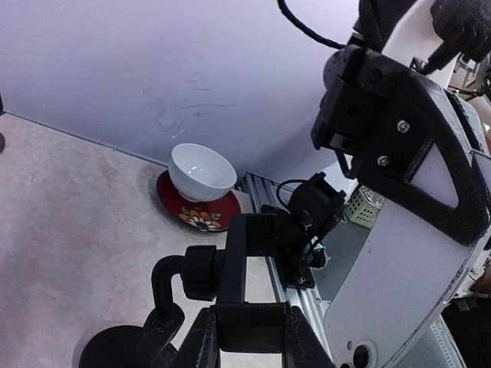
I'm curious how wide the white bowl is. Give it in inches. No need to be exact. Around 5in
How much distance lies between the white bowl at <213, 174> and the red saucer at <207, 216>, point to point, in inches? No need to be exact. Around 3in
